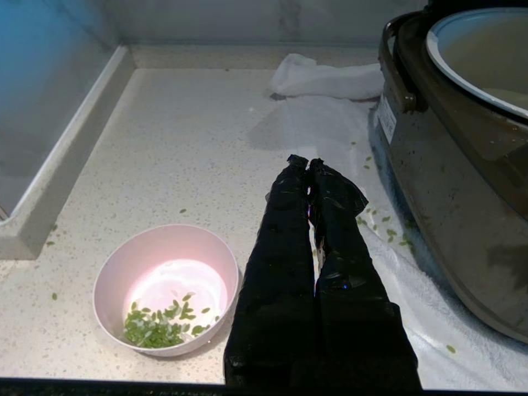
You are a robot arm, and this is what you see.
Q: How wide is the bowl seen at (172, 264) from the gripper's point of view in centimeters?
A: 11.5 centimetres.
Q: Quick one: depth of the bowl seen at (172, 264) in centimeters?
A: 35.3 centimetres.
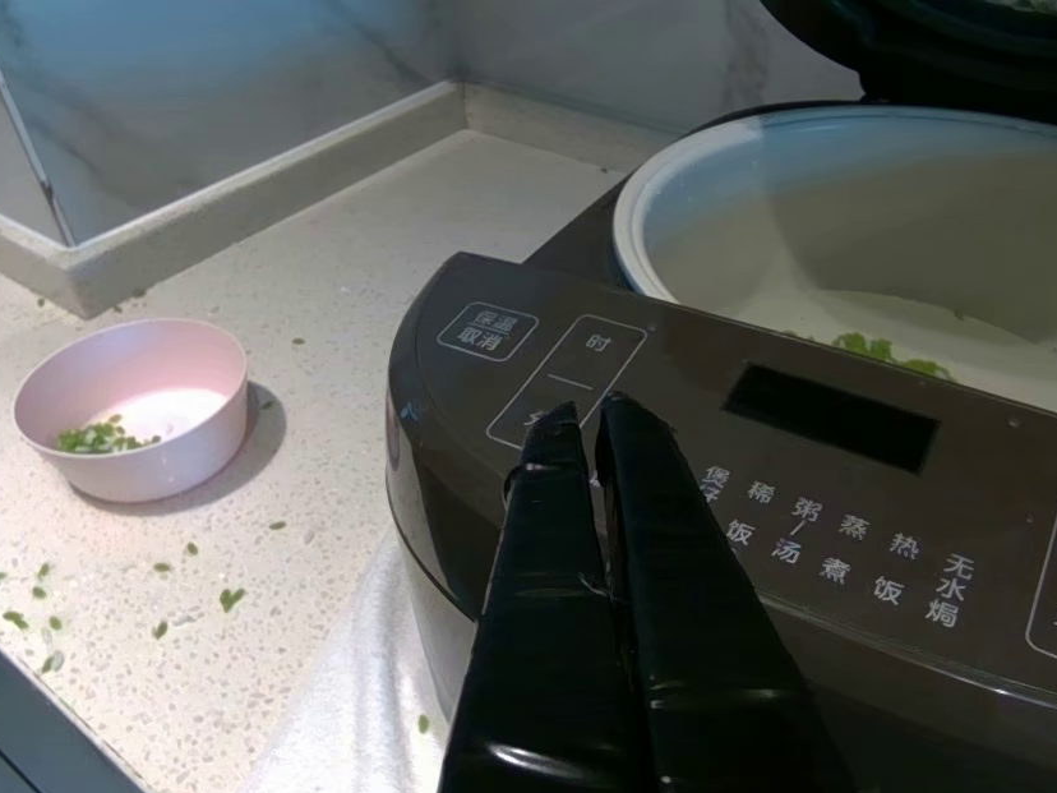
Q: Quick one: depth of the rice cooker in centimeters?
A: 40.4 centimetres.
